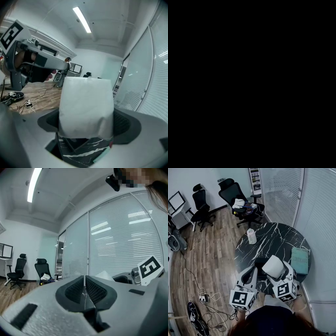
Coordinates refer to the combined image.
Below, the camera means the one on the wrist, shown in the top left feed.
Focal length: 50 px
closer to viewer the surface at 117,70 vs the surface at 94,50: The surface at 117,70.
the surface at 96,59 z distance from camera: 2.6 m.
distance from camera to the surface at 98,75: 2.6 m.
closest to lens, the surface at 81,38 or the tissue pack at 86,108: The tissue pack at 86,108.
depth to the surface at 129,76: 0.9 m.
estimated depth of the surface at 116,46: 2.0 m.
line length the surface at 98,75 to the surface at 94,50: 1.6 m.
